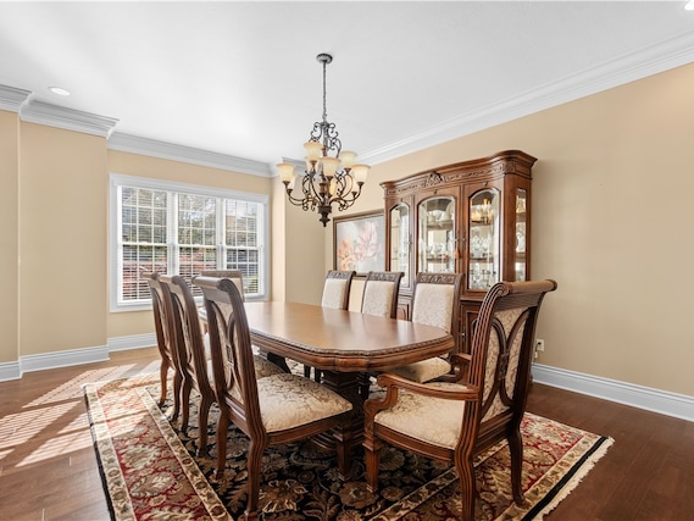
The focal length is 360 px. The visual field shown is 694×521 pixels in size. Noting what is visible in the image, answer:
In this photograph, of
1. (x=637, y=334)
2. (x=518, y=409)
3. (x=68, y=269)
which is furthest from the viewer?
(x=68, y=269)

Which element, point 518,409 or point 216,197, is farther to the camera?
point 216,197

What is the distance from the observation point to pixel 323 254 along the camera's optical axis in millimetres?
6058

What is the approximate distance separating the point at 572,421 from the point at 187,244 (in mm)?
4890

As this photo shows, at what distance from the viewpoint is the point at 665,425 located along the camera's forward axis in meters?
2.51

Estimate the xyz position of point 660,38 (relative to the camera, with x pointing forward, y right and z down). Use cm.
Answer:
(256, 226, -160)

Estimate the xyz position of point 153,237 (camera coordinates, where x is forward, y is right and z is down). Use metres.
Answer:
(4.91, -2.61, -0.31)

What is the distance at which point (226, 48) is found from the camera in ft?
8.87

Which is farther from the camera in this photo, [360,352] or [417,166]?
[417,166]

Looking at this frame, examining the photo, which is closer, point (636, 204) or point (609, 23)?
point (609, 23)

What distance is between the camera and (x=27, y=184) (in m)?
3.78

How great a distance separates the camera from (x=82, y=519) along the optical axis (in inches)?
63.8

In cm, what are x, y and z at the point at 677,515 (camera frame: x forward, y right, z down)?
(161, 150, 116)

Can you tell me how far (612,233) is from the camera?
9.68ft

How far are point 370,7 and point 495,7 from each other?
796 millimetres

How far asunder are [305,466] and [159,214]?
4157 millimetres

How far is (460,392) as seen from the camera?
137 centimetres

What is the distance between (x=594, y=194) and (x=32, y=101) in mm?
5424

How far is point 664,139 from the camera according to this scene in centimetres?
270

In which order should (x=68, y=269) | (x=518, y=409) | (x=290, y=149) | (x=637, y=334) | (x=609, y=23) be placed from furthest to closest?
(x=290, y=149) → (x=68, y=269) → (x=637, y=334) → (x=609, y=23) → (x=518, y=409)

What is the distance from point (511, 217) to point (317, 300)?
3540 millimetres

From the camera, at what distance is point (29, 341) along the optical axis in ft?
12.5

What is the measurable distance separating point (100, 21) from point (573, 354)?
4463 millimetres
